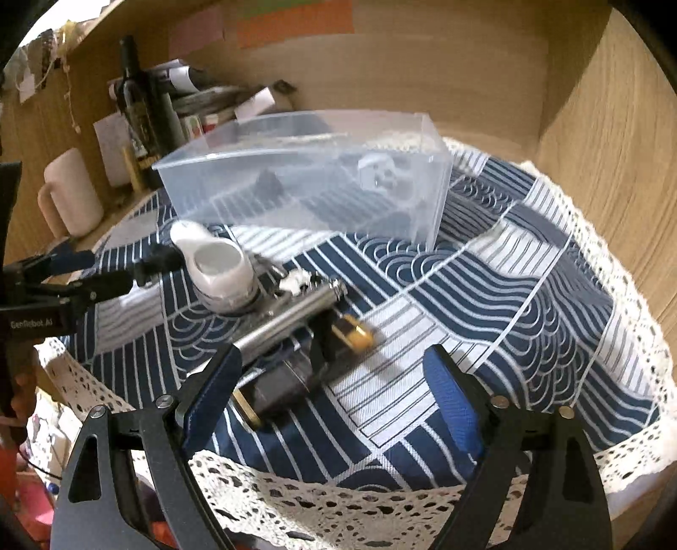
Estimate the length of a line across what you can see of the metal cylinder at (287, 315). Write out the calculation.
Physical size ≈ 1.4 cm
Edges: (282, 308), (297, 329)
Size in the image = √((297 - 282)² + (329 - 308)²) = 26 px
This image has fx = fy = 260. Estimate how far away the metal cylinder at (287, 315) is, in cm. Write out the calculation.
Depth = focal length · physical size / size in the image = 260 · 1.4 / 26 = 14.0 cm
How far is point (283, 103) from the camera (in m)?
0.351
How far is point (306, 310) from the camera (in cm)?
14.5
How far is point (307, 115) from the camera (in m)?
0.272
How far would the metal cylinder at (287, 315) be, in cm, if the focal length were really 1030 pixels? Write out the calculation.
Depth = focal length · physical size / size in the image = 1030 · 1.4 / 26 = 55.5 cm
